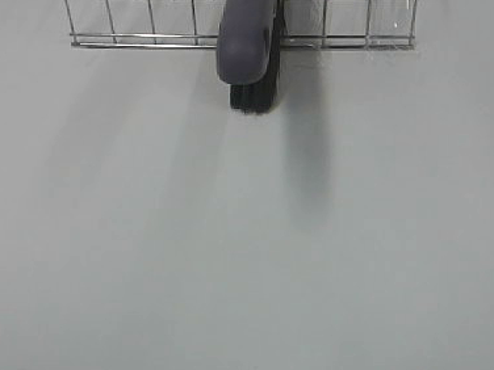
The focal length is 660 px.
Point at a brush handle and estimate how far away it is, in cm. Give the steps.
Position in the image: (246, 29)
Edge pixels: (222, 20), (271, 28)
Size in the image = √((271 - 222)² + (28 - 20)²) = 50 px
Real size ≈ 2.7 cm
Distance = focal length × real size / size in the image = 660 × 2.7 / 50 = 35.6 cm
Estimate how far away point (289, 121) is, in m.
0.51
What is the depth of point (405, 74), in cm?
53.4
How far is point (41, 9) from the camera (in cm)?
62.6
